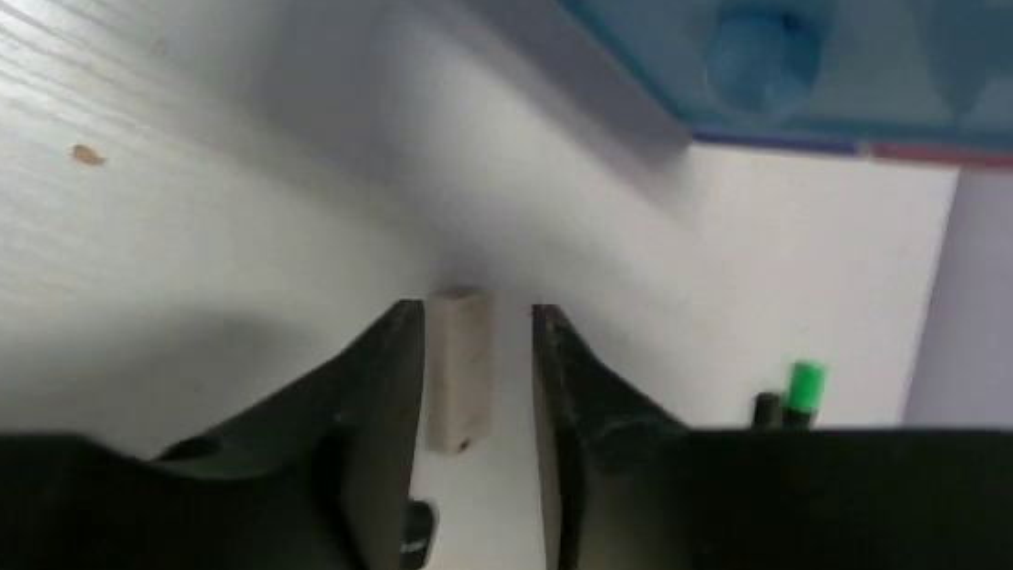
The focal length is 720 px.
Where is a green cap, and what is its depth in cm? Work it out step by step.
Position in the image: (806, 382)
Endpoints: (801, 411), (812, 361)
Apparent span = sqrt((812 - 801)^2 + (411 - 361)^2) = 51 px
Real span ≈ 3.6 cm
Distance = focal length * real span / apparent span = 720 * 3.6 / 51 = 50.8 cm
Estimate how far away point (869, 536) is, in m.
0.031
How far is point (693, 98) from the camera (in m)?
0.160
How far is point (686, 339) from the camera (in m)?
0.375
